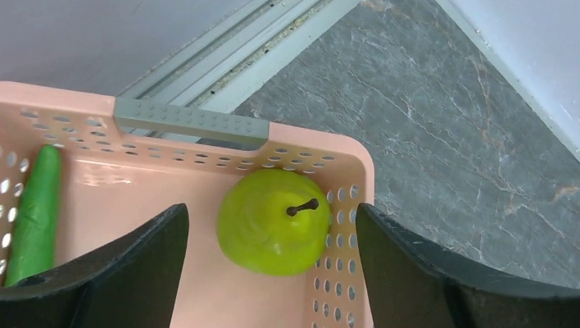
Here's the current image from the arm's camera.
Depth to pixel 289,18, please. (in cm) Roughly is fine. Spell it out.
thirty-two centimetres

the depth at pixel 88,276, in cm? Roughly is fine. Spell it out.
seven centimetres

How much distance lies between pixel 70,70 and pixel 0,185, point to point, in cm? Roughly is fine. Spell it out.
eight centimetres

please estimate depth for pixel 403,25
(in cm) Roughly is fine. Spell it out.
thirty-five centimetres

